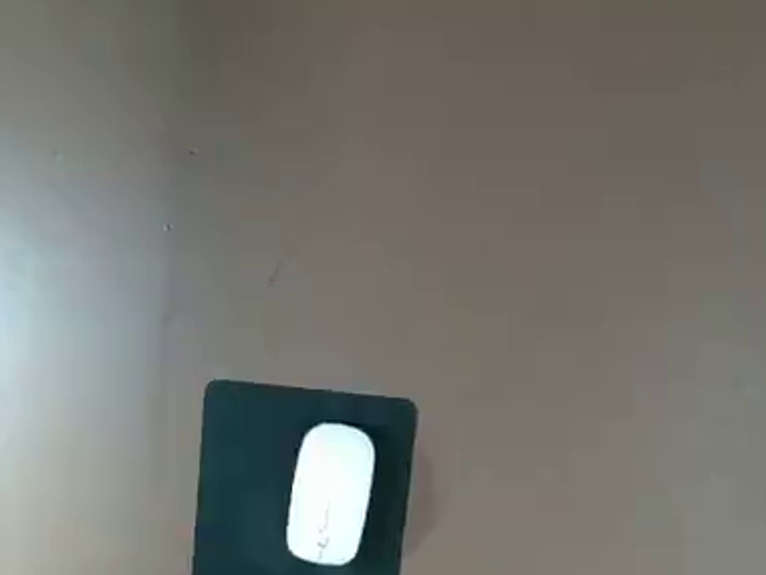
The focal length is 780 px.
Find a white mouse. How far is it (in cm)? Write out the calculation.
Position in the image: (335, 458)
Endpoints: (319, 564), (342, 424)
Apparent size = √((342 − 319)² + (564 − 424)²) = 142 px
True size ≈ 10.9 cm
Distance from the camera = focal length × true size ÷ apparent size = 780 × 10.9 ÷ 142 = 59.9 cm
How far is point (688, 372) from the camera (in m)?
0.597
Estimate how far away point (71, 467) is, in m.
0.608
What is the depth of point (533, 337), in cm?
59.3
